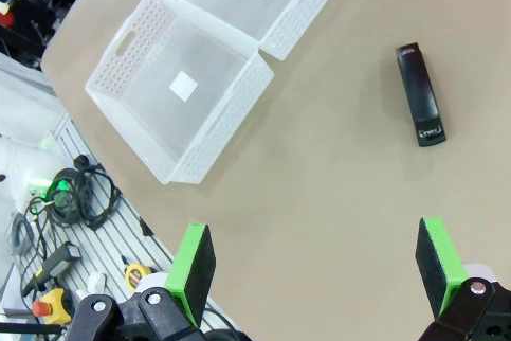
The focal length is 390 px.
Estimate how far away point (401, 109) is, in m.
0.457
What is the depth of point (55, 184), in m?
0.811
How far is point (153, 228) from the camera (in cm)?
54.1
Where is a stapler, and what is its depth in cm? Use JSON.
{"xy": [420, 95], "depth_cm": 41.1}
